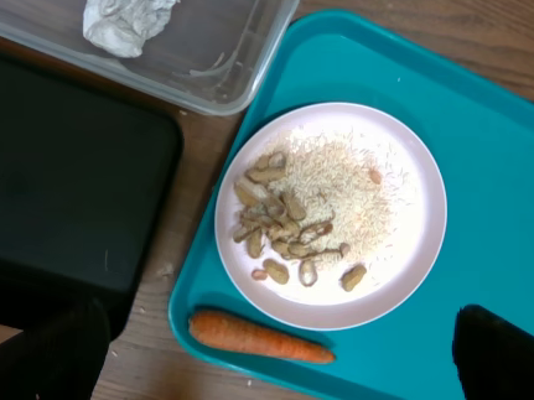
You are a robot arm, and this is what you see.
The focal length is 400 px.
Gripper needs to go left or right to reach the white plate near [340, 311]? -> Right.
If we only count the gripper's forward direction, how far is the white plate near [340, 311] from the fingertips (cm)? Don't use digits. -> Nineteen centimetres.
